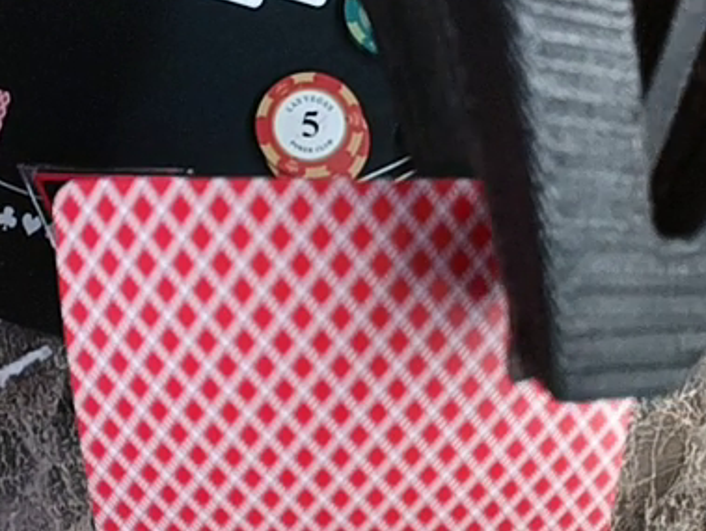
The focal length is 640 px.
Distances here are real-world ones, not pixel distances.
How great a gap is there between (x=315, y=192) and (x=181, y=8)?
20.0cm

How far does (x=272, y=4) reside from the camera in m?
0.235

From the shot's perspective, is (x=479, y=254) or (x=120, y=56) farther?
(x=120, y=56)

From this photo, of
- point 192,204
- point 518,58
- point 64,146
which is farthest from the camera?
point 64,146

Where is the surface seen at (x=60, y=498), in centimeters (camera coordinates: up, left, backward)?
(-9.7, 11.8, -23.2)

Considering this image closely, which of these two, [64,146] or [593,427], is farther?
[64,146]

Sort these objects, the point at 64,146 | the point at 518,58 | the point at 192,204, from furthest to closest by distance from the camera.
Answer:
the point at 64,146 > the point at 192,204 > the point at 518,58

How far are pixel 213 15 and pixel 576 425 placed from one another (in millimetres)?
214

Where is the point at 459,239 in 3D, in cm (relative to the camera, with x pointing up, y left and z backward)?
(0.3, -1.1, -6.6)

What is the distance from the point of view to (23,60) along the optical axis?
0.224 metres

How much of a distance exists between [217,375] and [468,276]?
2.9cm

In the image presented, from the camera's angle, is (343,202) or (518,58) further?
(343,202)

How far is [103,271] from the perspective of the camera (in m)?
0.066

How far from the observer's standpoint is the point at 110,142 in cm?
22.9

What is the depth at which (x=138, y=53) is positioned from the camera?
0.753 feet

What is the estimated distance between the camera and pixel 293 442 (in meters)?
0.070

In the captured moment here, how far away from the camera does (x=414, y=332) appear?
0.069 m

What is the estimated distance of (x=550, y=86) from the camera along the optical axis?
41mm

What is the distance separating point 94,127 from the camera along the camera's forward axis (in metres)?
0.228

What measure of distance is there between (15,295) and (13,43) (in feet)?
0.334

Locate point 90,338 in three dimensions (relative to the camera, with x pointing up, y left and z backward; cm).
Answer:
(-0.9, 2.9, -6.8)

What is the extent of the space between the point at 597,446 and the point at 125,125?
210mm

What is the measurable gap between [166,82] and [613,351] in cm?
21.7
